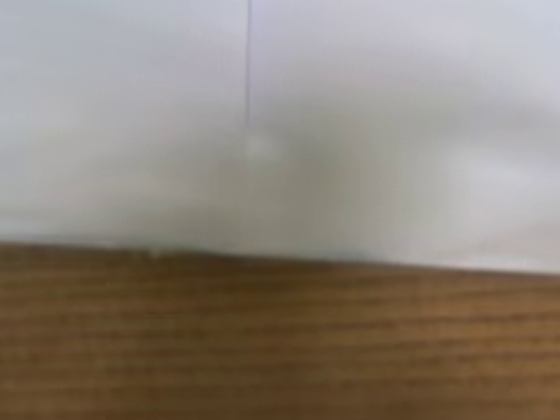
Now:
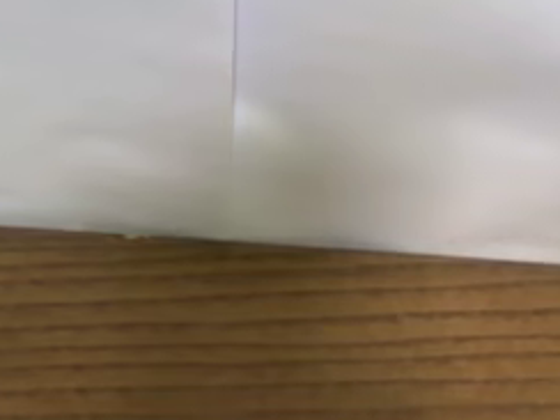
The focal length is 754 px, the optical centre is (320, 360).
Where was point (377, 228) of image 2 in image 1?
[374, 244]
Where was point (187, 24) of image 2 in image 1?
[206, 77]
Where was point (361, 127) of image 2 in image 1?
[358, 159]
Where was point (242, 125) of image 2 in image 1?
[253, 158]
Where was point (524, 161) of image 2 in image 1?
[502, 186]
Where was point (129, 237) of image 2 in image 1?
[154, 254]
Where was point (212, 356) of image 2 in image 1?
[229, 360]
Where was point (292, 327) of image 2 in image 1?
[299, 333]
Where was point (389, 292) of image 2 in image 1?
[384, 301]
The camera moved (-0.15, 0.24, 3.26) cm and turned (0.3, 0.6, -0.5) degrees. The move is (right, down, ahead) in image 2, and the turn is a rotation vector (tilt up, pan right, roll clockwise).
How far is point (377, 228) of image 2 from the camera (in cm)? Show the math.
Match in image 1: (374, 244)
Lens distortion: small
Without the rotation = (374, 244) rotated by (-0.3, -0.6, 0.5) degrees = (367, 249)
Disparity in y = 249 - 228 = 21 px
Pixels from centre = 249 - 360 = -111 px
Depth = (focal length × move down - pixels from centre × move ahead) / disparity = (754 × 0.24 - (-111) × 3.26) / 21 = (180.96 - (-361.86)) / 21 = 542.82 / 21 = 25.8 cm
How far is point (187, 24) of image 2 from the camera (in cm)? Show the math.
Match in image 1: (206, 77)
Lens distortion: small
Without the rotation = (206, 77) rotated by (-0.3, -0.6, 0.5) degrees = (201, 80)
Disparity in y = 80 - 24 = 56 px
Pixels from centre = 80 - 360 = -280 px
Depth = (focal length × move down - pixels from centre × move ahead) / disparity = (754 × 0.24 - (-280) × 3.26) / 56 = (180.96 - (-912.8)) / 56 = 1093.76 / 56 = 19.5 cm
